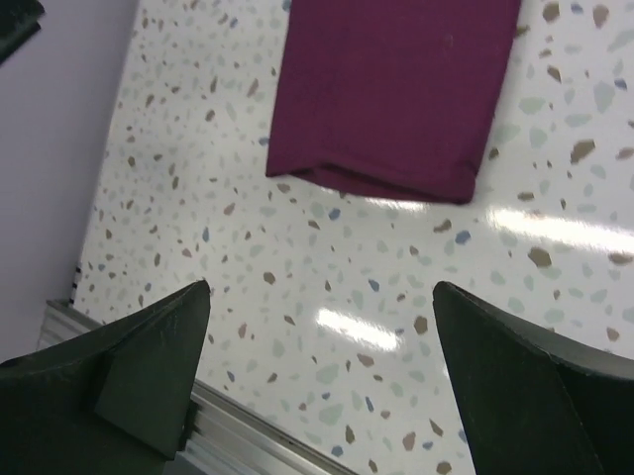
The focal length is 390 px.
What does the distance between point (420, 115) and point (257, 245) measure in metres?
0.252

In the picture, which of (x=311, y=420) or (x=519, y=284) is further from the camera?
(x=311, y=420)

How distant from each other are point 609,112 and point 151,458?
0.417 metres

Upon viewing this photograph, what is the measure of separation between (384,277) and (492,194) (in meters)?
0.138

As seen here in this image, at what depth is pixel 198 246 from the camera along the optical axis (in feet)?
1.806

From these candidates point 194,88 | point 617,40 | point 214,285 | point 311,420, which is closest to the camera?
point 617,40

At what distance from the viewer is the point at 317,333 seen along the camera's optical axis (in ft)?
1.494

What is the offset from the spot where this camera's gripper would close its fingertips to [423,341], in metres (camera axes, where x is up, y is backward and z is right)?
(-0.083, -0.249, 0.102)

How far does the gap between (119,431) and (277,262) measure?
0.404 metres

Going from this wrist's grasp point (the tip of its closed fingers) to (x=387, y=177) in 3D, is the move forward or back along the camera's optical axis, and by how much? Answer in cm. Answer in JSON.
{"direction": "forward", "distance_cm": 24.1}

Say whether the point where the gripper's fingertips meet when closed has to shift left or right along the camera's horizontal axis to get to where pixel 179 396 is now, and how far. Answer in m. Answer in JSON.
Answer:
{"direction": "left", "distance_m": 0.043}

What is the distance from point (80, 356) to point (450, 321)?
105 mm

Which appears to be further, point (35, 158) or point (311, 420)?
point (35, 158)

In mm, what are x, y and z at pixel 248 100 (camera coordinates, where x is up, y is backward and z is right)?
(194, -527, -104)

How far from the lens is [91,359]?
0.075 meters

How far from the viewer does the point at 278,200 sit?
49.3 centimetres

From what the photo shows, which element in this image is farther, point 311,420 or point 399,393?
point 311,420

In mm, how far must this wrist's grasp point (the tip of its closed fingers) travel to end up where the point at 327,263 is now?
306

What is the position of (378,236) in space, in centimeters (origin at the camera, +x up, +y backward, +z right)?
(0.8, -42.9, 5.9)

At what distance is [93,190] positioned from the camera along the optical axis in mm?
702

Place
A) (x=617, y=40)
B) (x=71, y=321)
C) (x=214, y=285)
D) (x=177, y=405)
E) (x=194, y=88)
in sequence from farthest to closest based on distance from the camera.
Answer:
(x=71, y=321) → (x=194, y=88) → (x=214, y=285) → (x=617, y=40) → (x=177, y=405)

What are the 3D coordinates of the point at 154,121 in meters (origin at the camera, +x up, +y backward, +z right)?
(0.194, -0.612, -0.270)

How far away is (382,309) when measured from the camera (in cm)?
42.1

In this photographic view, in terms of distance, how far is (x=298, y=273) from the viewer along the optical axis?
0.473m

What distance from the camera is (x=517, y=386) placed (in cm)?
8.5

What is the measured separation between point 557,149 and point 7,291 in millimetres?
815

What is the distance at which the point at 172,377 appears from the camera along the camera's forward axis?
0.368 feet
